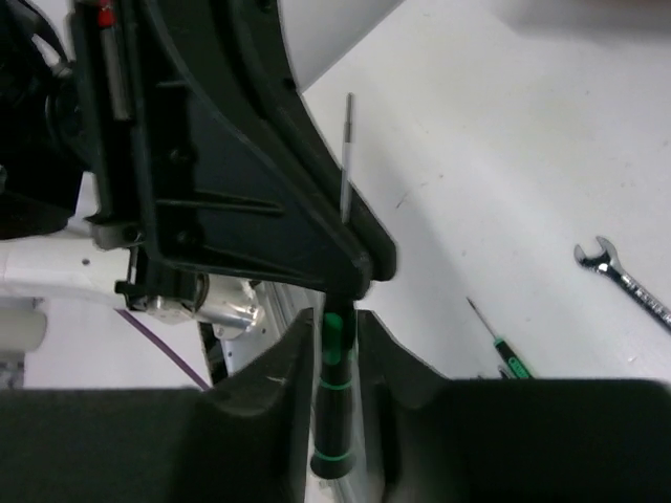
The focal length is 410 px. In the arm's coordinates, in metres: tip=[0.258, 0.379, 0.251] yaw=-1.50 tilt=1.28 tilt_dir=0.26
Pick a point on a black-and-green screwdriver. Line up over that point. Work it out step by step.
Black-and-green screwdriver: at (518, 369)
Spot straight below the gripper: (500, 376)
Error right in the image: about 0.016 m
Error up in the image: about 0.004 m
Image right, in the arm's axes = (cos(yaw), sin(yaw)) = (cos(-1.50), sin(-1.50)) = (0.071, -0.997)
Image up, in the arm's axes = (-sin(yaw), cos(yaw)) = (0.997, 0.071)
Move = error right * image right + error up * image up = 0.016 * (0.071, -0.997) + 0.004 * (0.997, 0.071) = (0.005, -0.016) m
Target = tip + move = (0.258, 0.379) + (0.005, -0.016) = (0.263, 0.363) m
Distance to move = sqrt(0.005^2 + (-0.016)^2) = 0.017 m
Lined up before the move (within 0.02 m)? 0.017 < 0.02, so yes
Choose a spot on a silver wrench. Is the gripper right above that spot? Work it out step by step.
Silver wrench: at (604, 264)
Spot straight below the gripper: (500, 376)
Error right in the image: about 0.095 m
Error up in the image: about 0.081 m
Image right, in the arm's axes = (cos(yaw), sin(yaw)) = (cos(-1.50), sin(-1.50)) = (0.071, -0.997)
Image up, in the arm's axes = (-sin(yaw), cos(yaw)) = (0.997, 0.071)
Move = error right * image right + error up * image up = 0.095 * (0.071, -0.997) + 0.081 * (0.997, 0.071) = (0.088, -0.089) m
Target = tip + move = (0.258, 0.379) + (0.088, -0.089) = (0.346, 0.290) m
Distance to move = sqrt(0.088^2 + (-0.089)^2) = 0.125 m
Lined up (within 0.02 m)? 0.125 >= 0.02, so no
